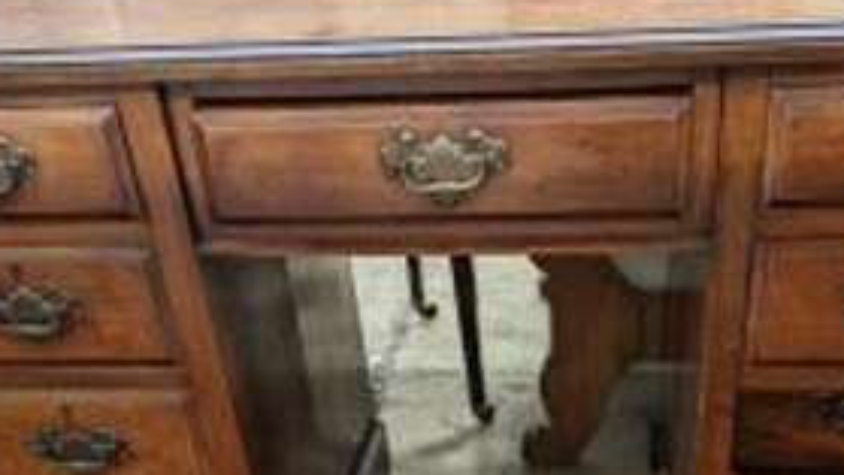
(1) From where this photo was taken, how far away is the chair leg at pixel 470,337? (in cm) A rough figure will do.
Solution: 204
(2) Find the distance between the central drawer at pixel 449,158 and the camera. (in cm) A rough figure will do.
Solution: 120
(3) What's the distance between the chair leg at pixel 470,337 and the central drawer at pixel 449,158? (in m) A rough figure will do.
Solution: 0.84
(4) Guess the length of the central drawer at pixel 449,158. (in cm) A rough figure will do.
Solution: 45
